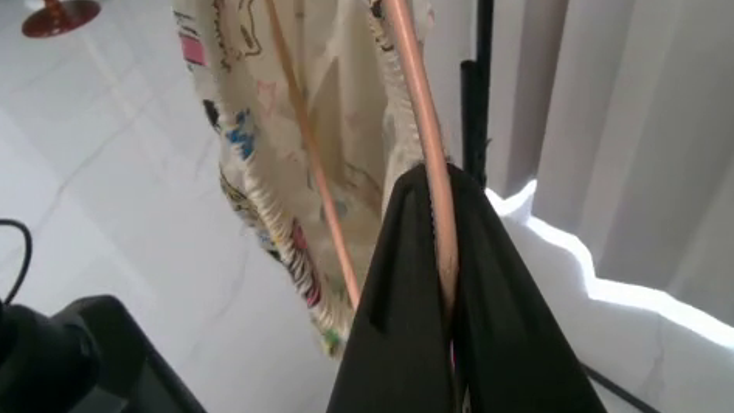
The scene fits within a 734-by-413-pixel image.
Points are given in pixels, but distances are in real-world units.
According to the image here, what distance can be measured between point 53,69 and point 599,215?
228.9 centimetres

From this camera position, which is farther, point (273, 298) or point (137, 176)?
point (137, 176)

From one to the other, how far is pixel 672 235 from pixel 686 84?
354mm

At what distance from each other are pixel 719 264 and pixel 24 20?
3101 mm

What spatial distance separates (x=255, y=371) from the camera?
4.038 ft

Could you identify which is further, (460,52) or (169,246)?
(169,246)

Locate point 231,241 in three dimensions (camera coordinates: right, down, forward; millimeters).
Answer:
(-396, 102, 1498)

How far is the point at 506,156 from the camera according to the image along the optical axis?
131.7 centimetres

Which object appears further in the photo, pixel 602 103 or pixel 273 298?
pixel 273 298

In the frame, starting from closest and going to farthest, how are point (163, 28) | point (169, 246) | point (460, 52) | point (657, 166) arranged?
point (657, 166)
point (460, 52)
point (169, 246)
point (163, 28)

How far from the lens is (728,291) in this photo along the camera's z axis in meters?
1.036

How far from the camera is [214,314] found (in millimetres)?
1349

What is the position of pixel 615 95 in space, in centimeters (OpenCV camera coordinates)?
(49.8, -22.3, 97.7)

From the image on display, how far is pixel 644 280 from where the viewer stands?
3.827 feet

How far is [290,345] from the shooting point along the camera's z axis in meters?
1.263

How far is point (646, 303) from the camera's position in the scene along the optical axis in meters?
1.173

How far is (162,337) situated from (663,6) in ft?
4.365

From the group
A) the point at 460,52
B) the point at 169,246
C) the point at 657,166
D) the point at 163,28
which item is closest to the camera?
the point at 657,166

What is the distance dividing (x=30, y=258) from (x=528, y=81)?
1.504m

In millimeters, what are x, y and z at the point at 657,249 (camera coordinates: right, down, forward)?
(649, 96, 1093)

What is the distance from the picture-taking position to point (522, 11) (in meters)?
1.033

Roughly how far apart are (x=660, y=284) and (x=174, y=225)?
4.431 ft

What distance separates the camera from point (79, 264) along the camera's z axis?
1.510 meters
